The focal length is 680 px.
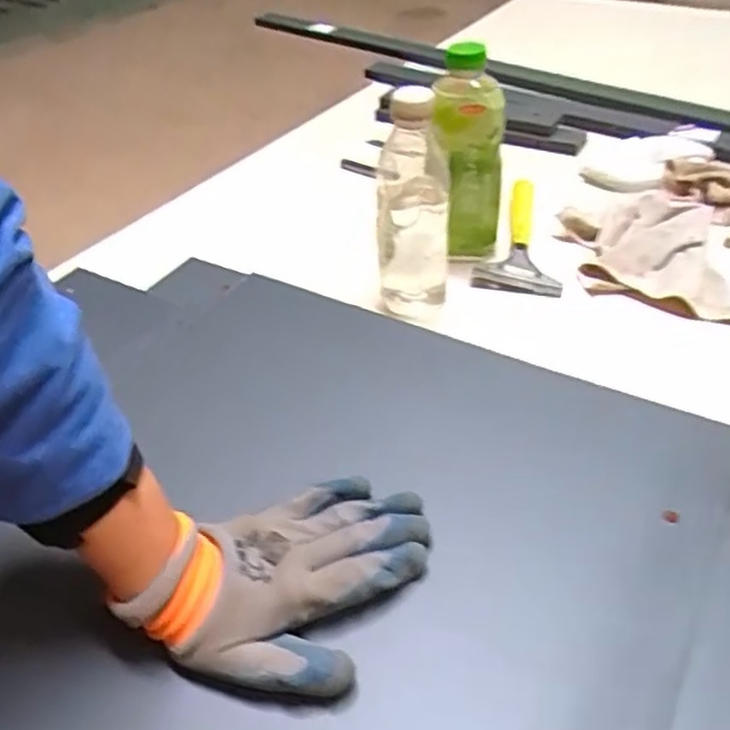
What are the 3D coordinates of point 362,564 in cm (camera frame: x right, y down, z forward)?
(-0.2, 11.7, 39.8)

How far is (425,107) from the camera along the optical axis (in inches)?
23.57

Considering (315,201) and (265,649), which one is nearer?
(265,649)

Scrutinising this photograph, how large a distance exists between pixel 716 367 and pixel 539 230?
0.862 ft

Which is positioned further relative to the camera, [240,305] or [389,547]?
[240,305]

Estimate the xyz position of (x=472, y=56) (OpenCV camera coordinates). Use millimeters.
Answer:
(104, -298, 659)

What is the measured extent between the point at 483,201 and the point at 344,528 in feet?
1.502

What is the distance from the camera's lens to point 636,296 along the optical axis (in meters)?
0.722

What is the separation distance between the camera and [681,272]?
72.0 centimetres

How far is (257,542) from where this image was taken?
40.7cm

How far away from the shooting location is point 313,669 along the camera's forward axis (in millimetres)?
357

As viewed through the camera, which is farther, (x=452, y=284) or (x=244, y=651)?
(x=452, y=284)

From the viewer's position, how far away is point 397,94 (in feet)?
2.005

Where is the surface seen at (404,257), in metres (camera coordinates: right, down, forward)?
(0.045, -0.122, 0.774)

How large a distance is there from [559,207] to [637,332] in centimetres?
21.3

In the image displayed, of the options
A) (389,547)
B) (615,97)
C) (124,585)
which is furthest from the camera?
(615,97)

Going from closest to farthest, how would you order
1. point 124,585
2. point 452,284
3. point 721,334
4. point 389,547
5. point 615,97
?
point 124,585
point 389,547
point 721,334
point 452,284
point 615,97

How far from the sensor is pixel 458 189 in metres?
0.741

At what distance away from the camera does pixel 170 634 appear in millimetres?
369

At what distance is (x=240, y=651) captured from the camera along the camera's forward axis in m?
0.365

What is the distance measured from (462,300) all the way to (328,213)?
1.551ft

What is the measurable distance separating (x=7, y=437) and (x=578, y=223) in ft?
2.252

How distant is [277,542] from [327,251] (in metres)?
0.900
